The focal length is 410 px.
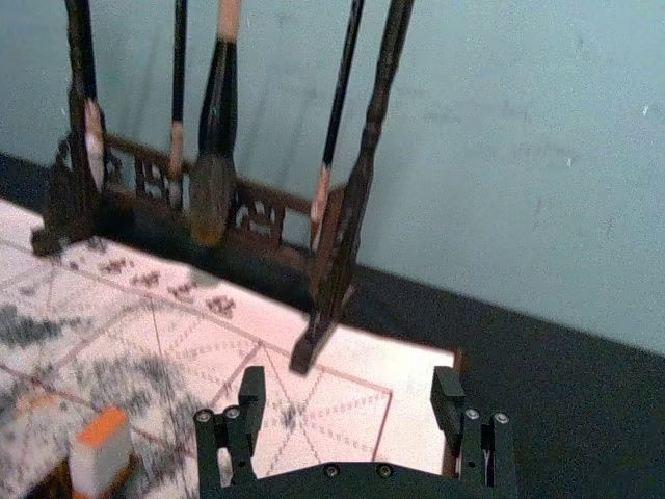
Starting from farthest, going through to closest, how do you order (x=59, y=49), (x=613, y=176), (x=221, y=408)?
1. (x=59, y=49)
2. (x=613, y=176)
3. (x=221, y=408)

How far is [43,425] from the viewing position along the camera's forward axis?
0.219 m

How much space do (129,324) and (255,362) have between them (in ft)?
0.319

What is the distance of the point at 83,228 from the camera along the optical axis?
0.375 metres

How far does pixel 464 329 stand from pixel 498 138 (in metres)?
0.171

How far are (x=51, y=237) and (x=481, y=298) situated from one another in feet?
1.325

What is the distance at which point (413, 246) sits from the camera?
41.6 centimetres

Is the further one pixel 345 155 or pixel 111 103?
pixel 111 103

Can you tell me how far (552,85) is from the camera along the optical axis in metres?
0.332

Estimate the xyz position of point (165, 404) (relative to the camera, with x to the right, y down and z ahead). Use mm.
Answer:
(-98, 93, 243)

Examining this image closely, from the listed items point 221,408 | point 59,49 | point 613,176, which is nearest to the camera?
point 221,408

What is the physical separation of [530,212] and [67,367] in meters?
0.383

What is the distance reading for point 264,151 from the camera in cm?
42.8

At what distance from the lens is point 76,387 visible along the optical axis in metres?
0.243

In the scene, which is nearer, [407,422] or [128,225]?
[407,422]

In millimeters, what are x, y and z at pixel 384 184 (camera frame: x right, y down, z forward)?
(54, -64, 402)

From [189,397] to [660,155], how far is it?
39.9cm

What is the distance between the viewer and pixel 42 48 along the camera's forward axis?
0.463 m

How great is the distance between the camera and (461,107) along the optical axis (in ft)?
1.175

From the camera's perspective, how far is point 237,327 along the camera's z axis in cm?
31.3

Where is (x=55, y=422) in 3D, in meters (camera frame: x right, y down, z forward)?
(-0.150, 0.094, 0.222)

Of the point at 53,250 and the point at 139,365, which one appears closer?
the point at 139,365

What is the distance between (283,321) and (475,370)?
6.12 inches
